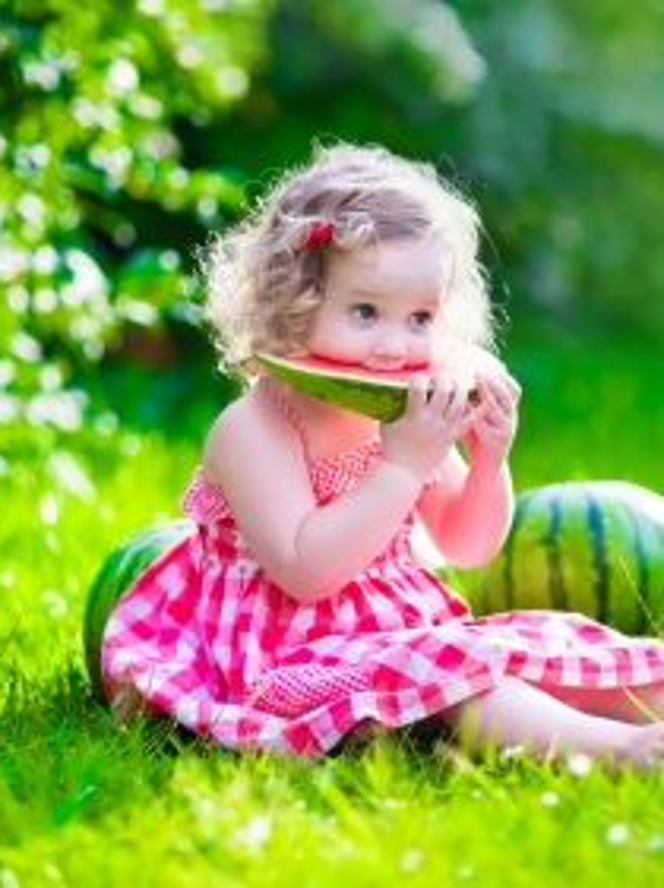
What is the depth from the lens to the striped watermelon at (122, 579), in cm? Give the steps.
Edge pixels: (184, 519), (94, 698)
Actual size parallel to the image plane ≈ 42.5 cm
Apparent size = √((184 - 94)² + (698 - 519)²) = 200 px
Focal length ≈ 1840 px
Distance from the camera = focal length · actual size / apparent size = 1840 · 42.5 / 200 = 391.0 cm
